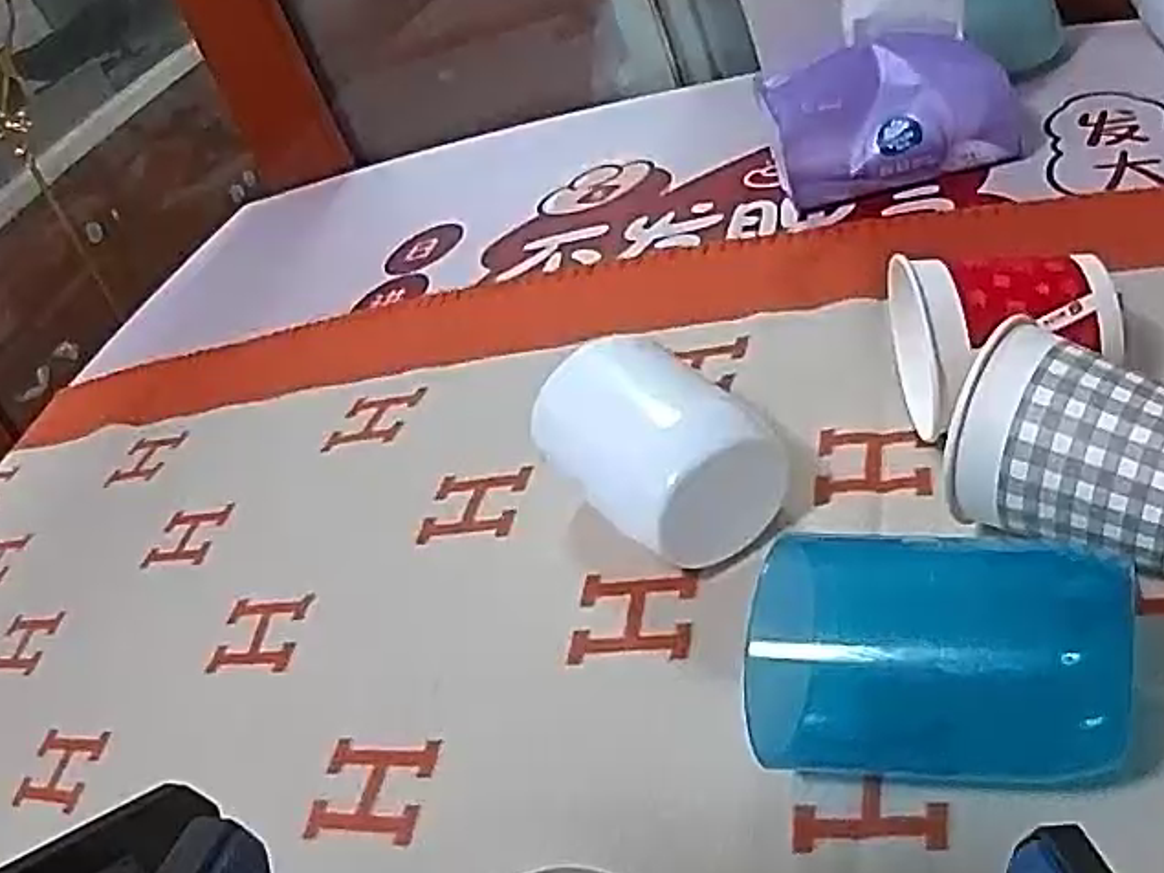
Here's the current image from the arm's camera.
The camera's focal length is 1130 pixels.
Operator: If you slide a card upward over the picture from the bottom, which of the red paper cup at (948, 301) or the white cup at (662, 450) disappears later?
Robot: the red paper cup
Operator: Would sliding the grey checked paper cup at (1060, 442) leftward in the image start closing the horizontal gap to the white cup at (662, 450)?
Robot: yes
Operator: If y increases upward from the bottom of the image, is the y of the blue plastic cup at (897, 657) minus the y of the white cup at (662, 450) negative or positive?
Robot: negative
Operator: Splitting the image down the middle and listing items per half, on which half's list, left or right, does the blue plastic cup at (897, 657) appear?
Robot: right
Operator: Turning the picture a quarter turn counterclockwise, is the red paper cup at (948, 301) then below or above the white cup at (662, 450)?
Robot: above
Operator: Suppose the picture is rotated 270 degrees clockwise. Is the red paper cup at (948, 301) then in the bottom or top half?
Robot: top
